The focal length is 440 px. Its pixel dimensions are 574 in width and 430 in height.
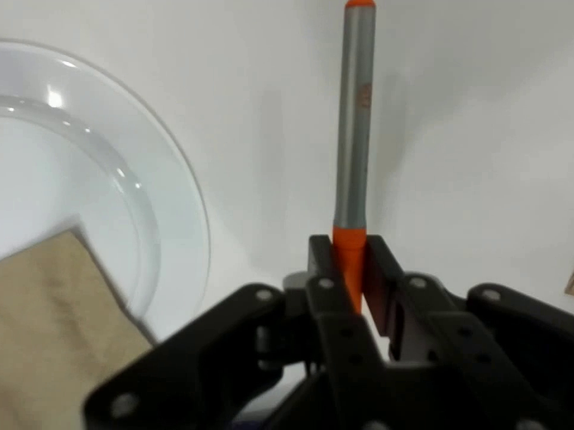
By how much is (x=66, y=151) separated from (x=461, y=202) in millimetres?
175

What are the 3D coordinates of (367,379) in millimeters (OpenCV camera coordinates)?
(15, 31, 82)

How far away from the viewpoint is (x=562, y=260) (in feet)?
0.663

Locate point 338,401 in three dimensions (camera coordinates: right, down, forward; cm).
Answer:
(0.9, 3.2, 7.5)

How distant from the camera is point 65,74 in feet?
0.592

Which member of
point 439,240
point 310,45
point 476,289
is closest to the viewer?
point 476,289

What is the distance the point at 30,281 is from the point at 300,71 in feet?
0.518

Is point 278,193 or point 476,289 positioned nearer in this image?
point 476,289

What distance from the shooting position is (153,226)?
198 millimetres

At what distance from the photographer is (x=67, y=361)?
21.3 centimetres

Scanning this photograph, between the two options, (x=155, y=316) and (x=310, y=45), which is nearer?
(x=310, y=45)

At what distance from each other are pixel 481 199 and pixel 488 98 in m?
0.042

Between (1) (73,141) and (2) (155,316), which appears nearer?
(1) (73,141)

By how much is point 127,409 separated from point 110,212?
13.2cm

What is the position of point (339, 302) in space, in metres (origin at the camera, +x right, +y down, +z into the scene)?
(0.014, 0.024, 0.119)

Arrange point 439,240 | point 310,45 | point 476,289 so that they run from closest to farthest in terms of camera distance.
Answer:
point 476,289 → point 310,45 → point 439,240

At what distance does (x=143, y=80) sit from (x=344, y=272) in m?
0.114

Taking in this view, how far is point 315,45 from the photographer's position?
178 millimetres

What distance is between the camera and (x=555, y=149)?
0.189 metres

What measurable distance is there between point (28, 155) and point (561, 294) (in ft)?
0.814

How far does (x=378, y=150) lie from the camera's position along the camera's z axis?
0.189 m

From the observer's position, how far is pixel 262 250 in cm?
20.2

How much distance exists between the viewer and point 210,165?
0.628ft
